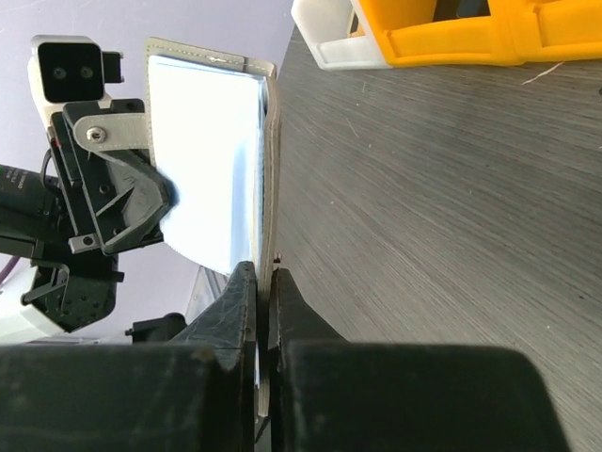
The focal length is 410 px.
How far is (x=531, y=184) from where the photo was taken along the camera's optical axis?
0.24 metres

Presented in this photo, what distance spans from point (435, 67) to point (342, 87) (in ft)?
0.45

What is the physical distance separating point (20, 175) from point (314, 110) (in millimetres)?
323

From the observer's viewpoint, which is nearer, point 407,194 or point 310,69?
point 407,194

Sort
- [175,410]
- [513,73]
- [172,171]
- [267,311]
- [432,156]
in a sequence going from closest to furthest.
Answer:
[175,410] < [267,311] < [172,171] < [513,73] < [432,156]

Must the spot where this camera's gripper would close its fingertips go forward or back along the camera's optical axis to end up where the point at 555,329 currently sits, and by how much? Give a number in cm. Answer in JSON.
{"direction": "forward", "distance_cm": 7.1}

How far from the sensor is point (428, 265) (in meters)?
0.30

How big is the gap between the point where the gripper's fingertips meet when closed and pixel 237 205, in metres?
0.04

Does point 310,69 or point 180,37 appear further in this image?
point 180,37

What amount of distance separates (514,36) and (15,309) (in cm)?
42.2

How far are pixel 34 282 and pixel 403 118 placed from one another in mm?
353

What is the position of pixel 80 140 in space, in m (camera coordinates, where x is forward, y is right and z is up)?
(0.230, -0.130, 0.050)

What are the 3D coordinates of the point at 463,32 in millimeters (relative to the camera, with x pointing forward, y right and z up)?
(249, 97, 116)

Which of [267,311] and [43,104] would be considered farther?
[43,104]

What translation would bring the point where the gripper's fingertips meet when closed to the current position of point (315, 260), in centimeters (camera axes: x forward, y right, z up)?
(29.0, 2.8, -1.9)

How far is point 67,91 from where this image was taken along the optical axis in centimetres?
27.6

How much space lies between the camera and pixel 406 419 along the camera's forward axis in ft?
0.10

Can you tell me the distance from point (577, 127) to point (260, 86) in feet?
0.59

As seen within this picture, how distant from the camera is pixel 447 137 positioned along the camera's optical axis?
306 millimetres

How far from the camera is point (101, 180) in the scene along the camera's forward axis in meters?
0.25

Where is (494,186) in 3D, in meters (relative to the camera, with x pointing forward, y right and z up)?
(0.265, 0.122, 0.025)

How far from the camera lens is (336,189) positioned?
0.43 meters

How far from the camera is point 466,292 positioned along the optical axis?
0.27 meters

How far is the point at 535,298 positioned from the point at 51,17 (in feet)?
2.14

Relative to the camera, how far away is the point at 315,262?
438mm

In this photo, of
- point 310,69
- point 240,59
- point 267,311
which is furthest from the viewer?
point 310,69

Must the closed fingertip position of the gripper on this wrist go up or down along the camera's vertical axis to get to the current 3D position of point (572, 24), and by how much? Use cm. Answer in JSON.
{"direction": "up", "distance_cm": 10.9}
